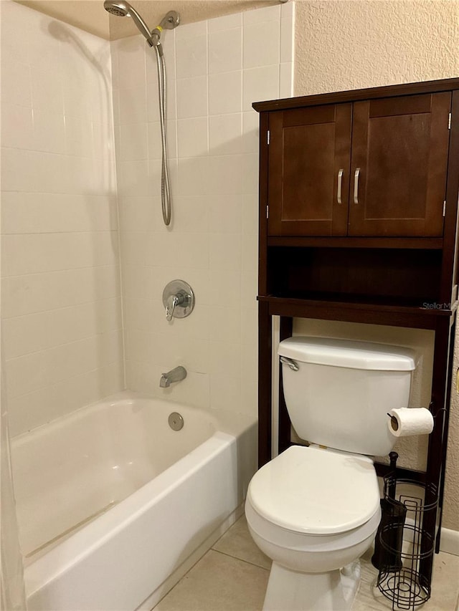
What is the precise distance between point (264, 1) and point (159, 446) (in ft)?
6.29

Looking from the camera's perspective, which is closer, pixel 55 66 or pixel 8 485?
pixel 8 485

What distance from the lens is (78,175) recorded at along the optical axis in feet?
7.09

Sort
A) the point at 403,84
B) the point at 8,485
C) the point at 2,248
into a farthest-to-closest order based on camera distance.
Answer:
the point at 2,248, the point at 403,84, the point at 8,485

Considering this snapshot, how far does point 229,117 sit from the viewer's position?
6.66ft

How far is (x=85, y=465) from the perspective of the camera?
217cm

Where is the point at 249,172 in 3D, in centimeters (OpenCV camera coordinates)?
(8, -55, 202)

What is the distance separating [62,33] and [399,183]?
1.51 meters

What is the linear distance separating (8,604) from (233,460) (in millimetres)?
1091

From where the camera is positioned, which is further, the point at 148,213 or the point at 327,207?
the point at 148,213

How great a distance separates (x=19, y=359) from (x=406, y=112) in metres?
1.67

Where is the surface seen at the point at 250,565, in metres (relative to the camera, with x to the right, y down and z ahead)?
(0.08, 0.97, 1.82)

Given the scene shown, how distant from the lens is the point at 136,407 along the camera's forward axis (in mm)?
2340

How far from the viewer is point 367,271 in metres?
1.86

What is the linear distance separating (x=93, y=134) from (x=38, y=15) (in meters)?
0.49

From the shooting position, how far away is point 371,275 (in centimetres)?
186

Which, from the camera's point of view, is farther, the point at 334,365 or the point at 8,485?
the point at 334,365

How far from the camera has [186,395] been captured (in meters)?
2.34

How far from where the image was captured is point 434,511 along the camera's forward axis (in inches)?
65.0

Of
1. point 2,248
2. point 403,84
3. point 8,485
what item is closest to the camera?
point 8,485

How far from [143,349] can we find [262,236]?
98 centimetres

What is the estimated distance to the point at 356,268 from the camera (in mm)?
1881

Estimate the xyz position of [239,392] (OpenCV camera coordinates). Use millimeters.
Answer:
(47, 392, 2203)
